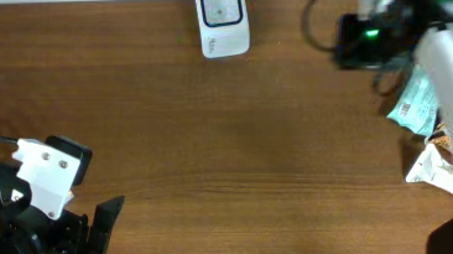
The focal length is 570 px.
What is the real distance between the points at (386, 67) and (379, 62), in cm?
1.8
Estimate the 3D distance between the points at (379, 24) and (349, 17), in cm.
5.2
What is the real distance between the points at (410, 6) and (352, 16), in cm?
17.0
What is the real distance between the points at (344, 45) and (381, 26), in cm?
6.5
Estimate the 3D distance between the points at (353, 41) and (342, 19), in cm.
3.1
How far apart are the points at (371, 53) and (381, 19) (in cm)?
4.7
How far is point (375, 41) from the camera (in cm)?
67.9
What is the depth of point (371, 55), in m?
0.706
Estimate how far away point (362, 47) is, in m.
0.716
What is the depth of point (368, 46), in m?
0.700
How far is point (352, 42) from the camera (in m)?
0.718
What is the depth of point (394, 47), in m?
0.656
